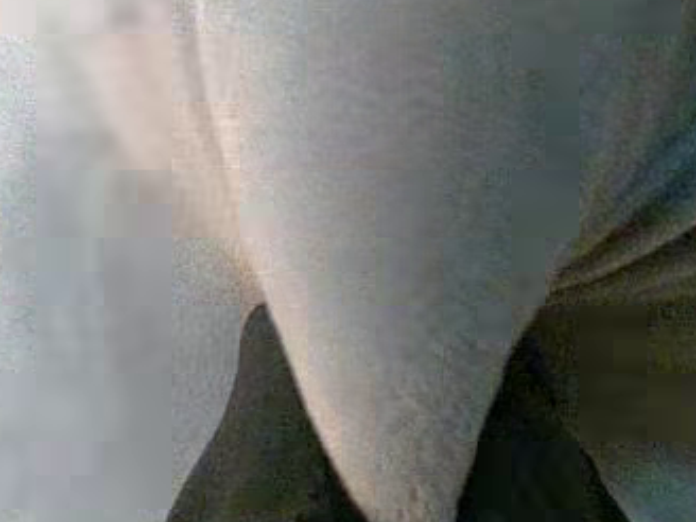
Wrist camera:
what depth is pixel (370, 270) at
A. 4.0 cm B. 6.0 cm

B

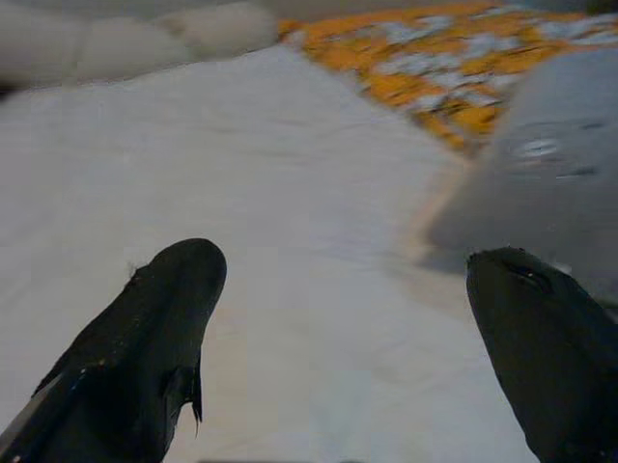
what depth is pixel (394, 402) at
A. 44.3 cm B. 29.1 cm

B

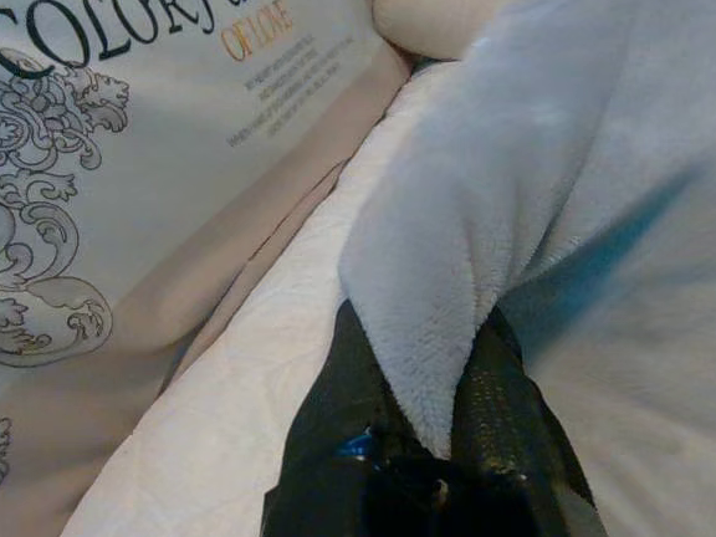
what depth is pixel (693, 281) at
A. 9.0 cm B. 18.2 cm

A

